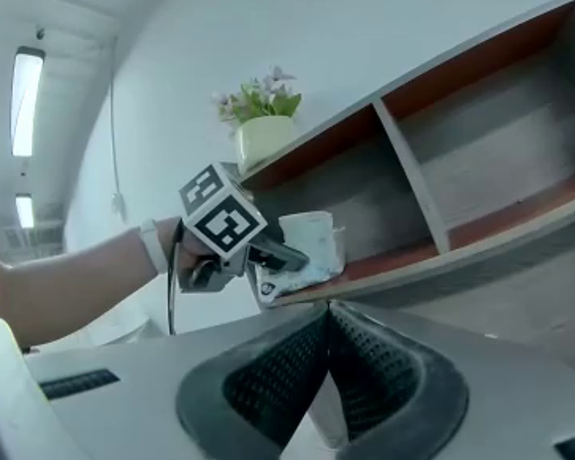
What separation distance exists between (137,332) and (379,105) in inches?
37.68

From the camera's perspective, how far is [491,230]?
0.22 m

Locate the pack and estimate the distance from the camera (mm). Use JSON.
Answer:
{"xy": [311, 245], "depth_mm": 377}

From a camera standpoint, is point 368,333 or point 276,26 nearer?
point 368,333

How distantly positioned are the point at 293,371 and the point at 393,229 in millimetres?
363

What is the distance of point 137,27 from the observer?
3.451 feet

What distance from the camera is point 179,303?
2.989 ft

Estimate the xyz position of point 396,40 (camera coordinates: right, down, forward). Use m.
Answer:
(0.191, -0.345, 0.323)

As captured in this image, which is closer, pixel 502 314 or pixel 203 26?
pixel 502 314

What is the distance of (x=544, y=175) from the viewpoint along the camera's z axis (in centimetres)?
23.2

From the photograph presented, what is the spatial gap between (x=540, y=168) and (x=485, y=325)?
0.919ft

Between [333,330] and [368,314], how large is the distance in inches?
0.75

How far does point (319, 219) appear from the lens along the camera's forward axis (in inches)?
14.96

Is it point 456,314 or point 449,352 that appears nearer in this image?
point 449,352

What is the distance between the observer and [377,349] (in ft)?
0.26

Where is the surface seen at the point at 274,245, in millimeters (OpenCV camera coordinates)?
(-18, 21, 337)

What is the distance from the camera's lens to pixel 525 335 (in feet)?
0.93

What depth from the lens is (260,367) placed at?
7.5 cm
